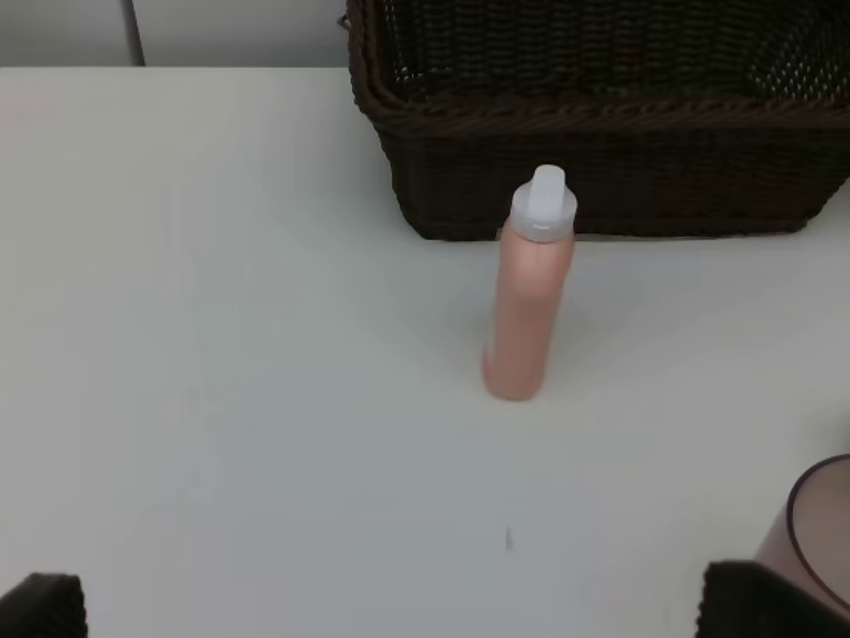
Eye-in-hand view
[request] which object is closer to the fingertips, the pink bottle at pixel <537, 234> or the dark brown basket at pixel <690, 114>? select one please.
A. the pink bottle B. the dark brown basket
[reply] A.
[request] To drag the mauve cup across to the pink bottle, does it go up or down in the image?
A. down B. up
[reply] B.
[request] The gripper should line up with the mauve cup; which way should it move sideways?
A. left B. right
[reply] B.
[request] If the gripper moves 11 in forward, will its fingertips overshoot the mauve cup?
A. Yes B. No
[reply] A.
